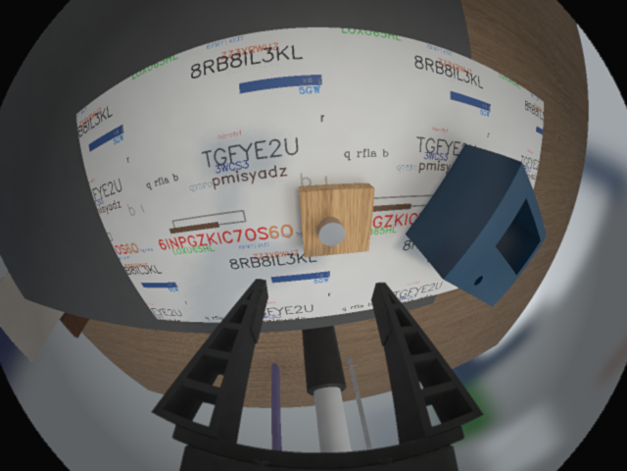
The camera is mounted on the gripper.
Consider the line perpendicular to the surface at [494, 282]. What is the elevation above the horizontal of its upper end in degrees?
90°

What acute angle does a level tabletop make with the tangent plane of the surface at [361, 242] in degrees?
0°

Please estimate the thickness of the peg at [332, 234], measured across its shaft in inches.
0.8 in

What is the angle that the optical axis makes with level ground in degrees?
60°

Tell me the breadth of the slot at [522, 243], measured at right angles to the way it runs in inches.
2.2 in

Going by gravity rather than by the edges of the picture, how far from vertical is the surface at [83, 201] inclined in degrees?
90°

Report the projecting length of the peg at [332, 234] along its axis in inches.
0.4 in

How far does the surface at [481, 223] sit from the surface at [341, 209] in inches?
4.6 in

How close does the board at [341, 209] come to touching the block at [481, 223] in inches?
1.8 in

